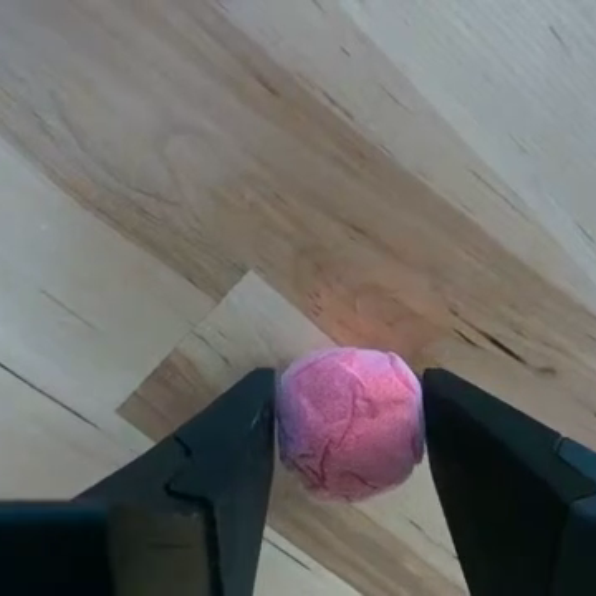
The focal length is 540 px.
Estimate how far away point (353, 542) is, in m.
0.127
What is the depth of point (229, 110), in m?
0.095
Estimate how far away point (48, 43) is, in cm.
9.2
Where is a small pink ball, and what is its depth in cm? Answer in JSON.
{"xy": [350, 421], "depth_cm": 9.3}
